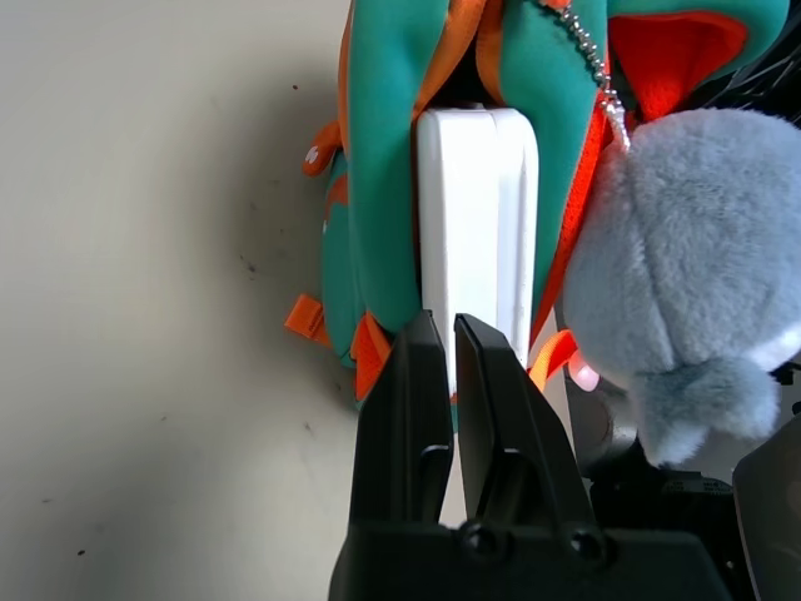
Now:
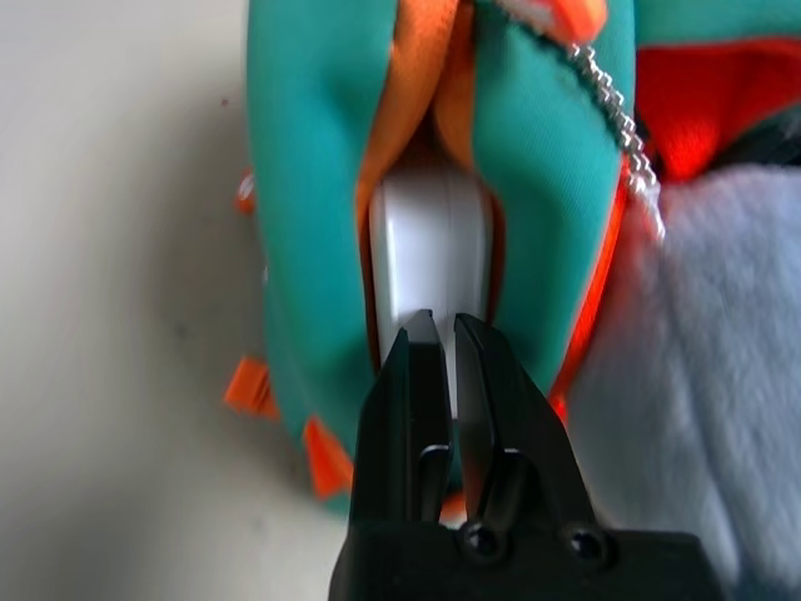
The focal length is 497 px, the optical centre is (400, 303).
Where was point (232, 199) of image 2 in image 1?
[300, 164]
